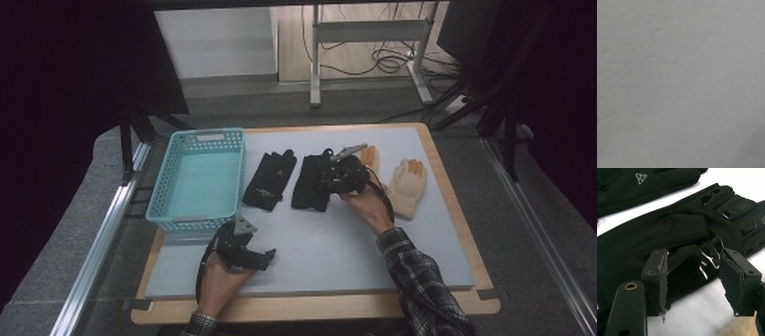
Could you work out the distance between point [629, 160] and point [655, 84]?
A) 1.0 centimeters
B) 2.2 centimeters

B

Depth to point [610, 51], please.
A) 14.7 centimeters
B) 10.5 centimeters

B

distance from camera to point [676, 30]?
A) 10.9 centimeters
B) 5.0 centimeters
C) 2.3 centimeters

A

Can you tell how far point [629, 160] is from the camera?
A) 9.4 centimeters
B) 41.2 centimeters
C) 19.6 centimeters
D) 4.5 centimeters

A

